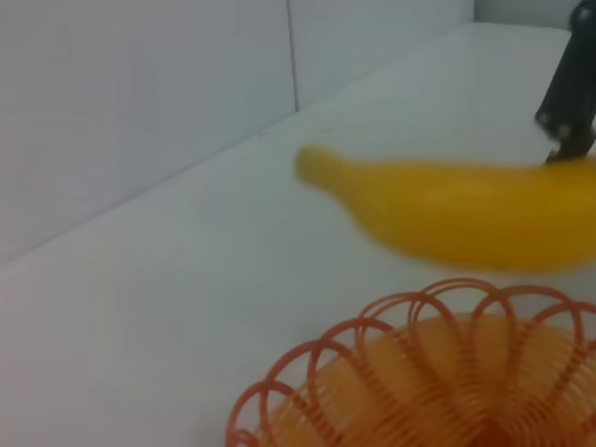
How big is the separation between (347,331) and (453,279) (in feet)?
0.38

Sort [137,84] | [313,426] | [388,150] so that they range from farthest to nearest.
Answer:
[388,150], [137,84], [313,426]

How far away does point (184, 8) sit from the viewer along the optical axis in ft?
1.84

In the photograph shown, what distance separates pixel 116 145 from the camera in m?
0.54

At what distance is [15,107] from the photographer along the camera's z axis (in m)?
0.47

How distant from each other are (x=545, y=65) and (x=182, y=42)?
384mm

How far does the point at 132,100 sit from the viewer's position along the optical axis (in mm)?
543

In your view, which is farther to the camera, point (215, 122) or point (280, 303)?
point (215, 122)

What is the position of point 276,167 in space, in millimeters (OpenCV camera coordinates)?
(-16, -42, 600)

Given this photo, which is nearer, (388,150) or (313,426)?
(313,426)

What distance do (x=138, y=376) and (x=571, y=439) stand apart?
200mm

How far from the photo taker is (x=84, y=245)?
51.1cm

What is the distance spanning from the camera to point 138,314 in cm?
43.6

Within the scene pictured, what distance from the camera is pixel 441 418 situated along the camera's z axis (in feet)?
1.06

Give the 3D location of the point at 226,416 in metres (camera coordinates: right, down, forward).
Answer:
(-0.032, 0.086, 0.358)

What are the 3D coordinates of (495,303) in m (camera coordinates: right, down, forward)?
(0.096, 0.039, 0.386)

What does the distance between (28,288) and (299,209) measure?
0.574 ft

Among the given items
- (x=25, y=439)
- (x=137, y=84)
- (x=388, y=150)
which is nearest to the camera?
(x=25, y=439)

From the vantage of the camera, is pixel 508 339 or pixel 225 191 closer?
pixel 508 339

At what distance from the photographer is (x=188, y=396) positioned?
37.3 centimetres

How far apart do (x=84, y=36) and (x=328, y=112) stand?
0.827ft

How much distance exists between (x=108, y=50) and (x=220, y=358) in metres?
0.23

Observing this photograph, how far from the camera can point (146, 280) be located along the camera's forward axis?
468mm
